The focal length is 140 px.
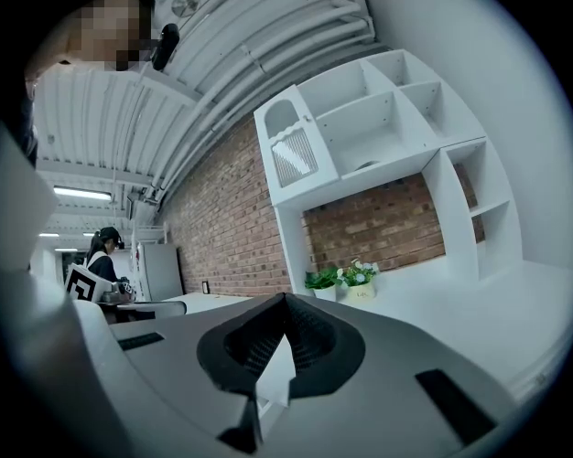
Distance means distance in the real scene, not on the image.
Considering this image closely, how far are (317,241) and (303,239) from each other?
116 mm

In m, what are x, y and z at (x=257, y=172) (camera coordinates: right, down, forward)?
(-0.238, -0.469, 1.084)

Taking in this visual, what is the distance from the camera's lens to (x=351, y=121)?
1.762ft

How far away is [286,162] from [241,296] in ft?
3.76

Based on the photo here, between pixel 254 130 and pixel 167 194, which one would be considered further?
pixel 167 194

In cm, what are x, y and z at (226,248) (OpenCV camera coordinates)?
(-57.0, 18.3, 125.0)

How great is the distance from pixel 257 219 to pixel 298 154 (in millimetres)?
635

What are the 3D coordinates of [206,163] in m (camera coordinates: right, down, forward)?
(-1.026, -0.844, 1.533)

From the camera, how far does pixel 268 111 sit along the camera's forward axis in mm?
645

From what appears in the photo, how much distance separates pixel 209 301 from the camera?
1.10 metres

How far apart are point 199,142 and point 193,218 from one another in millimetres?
969

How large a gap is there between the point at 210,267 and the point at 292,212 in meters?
1.20

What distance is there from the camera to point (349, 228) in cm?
73.8

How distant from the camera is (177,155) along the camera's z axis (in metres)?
1.47

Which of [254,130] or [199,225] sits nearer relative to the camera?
[254,130]

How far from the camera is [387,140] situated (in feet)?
1.86

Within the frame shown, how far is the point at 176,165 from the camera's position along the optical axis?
5.077ft

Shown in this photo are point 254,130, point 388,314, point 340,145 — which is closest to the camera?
point 388,314

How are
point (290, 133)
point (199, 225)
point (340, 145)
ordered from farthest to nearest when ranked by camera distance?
point (199, 225), point (340, 145), point (290, 133)

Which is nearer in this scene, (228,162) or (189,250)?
(228,162)

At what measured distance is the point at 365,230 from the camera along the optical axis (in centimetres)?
69.3

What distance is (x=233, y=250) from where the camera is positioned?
1.20 metres

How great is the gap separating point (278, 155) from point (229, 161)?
0.95 metres
